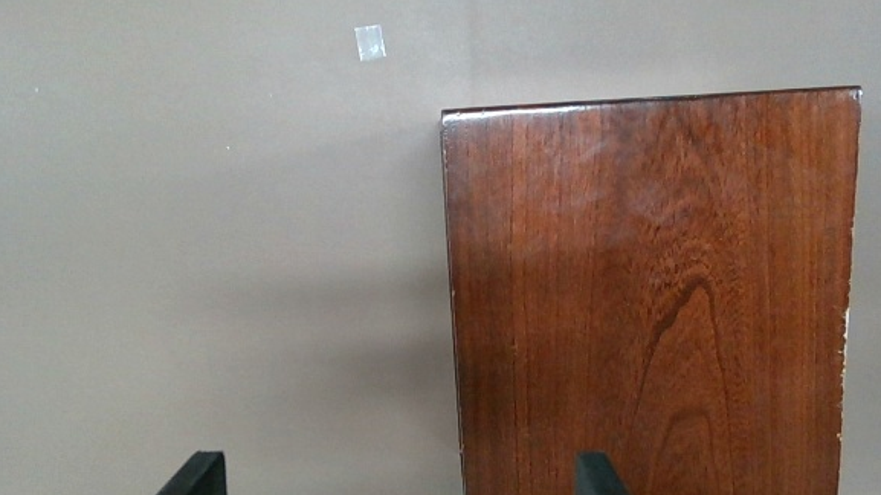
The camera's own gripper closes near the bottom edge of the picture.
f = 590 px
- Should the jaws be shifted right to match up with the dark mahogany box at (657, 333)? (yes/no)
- Yes.
